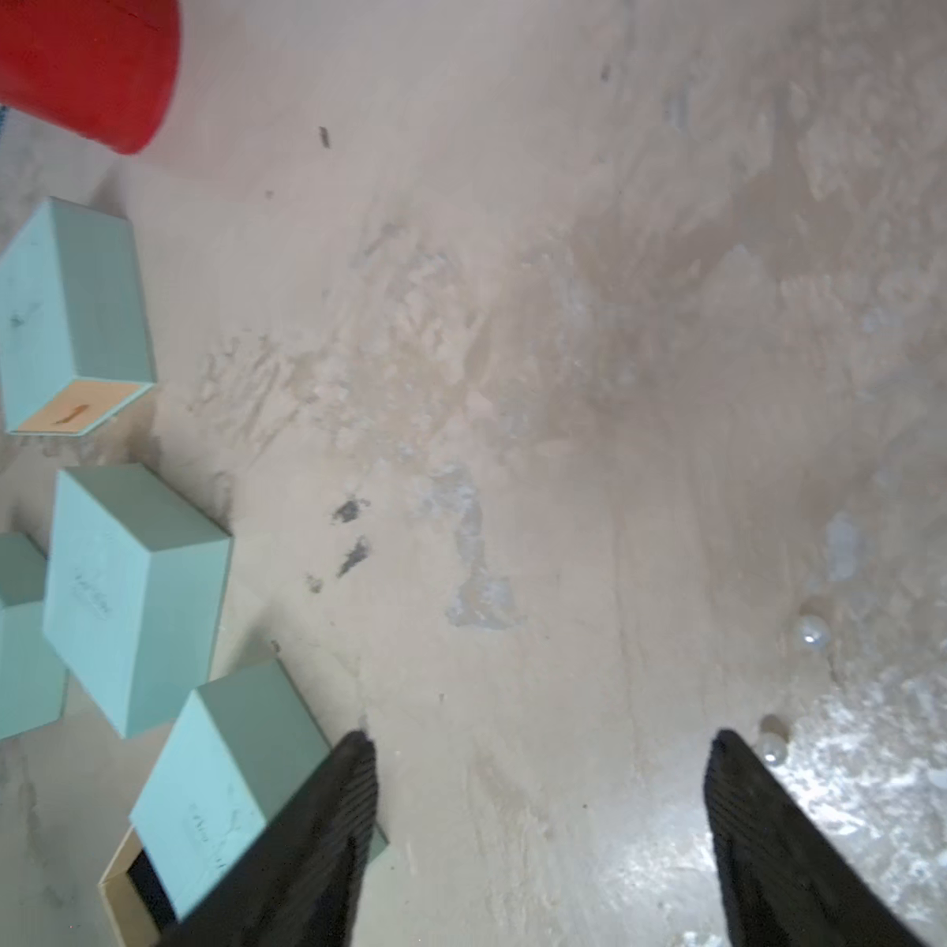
(1) How far do I shift left or right to line up with the earrings at pixel x=810, y=632 in centimetres?
Solution: right 6.9 centimeters
(2) find the forward offset of the earrings at pixel x=810, y=632 from the fingertips along the gripper's axis
[centimetres]
Solution: 4.2 centimeters
